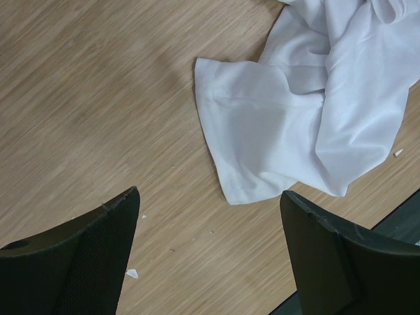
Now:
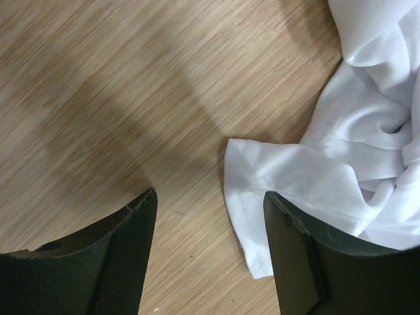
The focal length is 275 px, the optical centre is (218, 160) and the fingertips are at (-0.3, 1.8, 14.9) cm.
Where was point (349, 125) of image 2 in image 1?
[289, 53]
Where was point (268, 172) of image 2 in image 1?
[226, 83]
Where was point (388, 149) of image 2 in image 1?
[315, 65]
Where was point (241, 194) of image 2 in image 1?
[209, 105]
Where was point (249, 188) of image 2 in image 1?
[213, 97]
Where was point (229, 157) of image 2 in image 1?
[197, 71]
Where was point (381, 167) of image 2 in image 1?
[313, 81]
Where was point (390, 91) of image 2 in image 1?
[315, 25]
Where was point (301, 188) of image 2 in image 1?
[247, 91]
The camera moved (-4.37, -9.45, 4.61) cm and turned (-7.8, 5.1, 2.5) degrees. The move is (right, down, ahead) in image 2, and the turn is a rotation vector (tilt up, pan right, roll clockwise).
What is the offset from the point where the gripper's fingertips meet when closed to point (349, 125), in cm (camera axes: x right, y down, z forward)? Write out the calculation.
In image 1: (289, 53)
Lens distortion: small
Without the rotation = (289, 53) rotated by (7.8, -5.1, -2.5) degrees = (261, 7)
Shift in y = 7 − 125 = -118 px
Pixels from centre = 7 − 160 = -153 px
Depth = (focal length × move down − pixels from centre × move ahead) ÷ shift = (275 × (-9.45) − (-153) × 4.61) ÷ (-118) = (-2598.75 − (-705.33)) ÷ (-118) = -1893.42 ÷ (-118) = 16.0 cm
Right of the camera = (x − centre x) × depth ÷ focal length = (349 − 218) × 16.0 ÷ 275 = 7.6 cm
Down from the camera = (y − centre y) × depth ÷ focal length = (125 − 160) × 16.0 ÷ 275 = -2.0 cm
Offset = (right, down, depth) − fingertips = (7.6, -2.0, 16.0) − (-0.3, 1.8, 14.9) = (7.9, -3.8, 1.1) cm
Between the fingers? no
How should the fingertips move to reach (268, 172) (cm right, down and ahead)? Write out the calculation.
In image 1: (226, 83)
Lens distortion: small
Without the rotation = (226, 83) rotated by (7.8, -5.1, -2.5) degrees = (197, 41)
Shift in y = 41 − 172 = -131 px
Pixels from centre = 41 − 160 = -119 px
Depth = (focal length × move down − pixels from centre × move ahead) ÷ shift = (275 × (-9.45) − (-119) × 4.61) ÷ (-131) = (-2598.75 − (-548.59)) ÷ (-131) = -2050.16 ÷ (-131) = 15.7 cm
Right of the camera = (x − centre x) × depth ÷ focal length = (268 − 218) × 15.7 ÷ 275 = 2.9 cm
Down from the camera = (y − centre y) × depth ÷ focal length = (172 − 160) × 15.7 ÷ 275 = 0.7 cm
Offset = (right, down, depth) − fingertips = (2.9, 0.7, 15.7) − (-0.3, 1.8, 14.9) = (3.2, -1.1, 0.8) cm
Between the fingers? maybe
